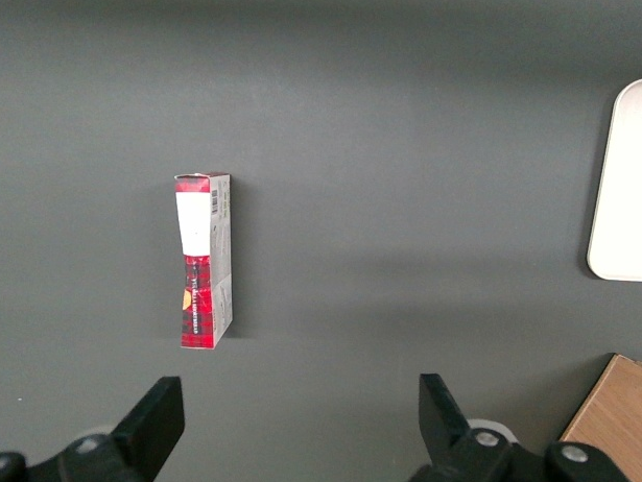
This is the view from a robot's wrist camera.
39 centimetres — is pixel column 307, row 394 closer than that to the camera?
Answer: no
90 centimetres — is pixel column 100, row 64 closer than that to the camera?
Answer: yes
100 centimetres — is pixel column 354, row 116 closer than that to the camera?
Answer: yes
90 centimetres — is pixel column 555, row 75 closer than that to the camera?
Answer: yes
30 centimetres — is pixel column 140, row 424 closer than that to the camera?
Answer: yes
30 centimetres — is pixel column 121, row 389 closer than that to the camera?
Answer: no
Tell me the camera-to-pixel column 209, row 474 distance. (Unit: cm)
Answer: 61.3 centimetres
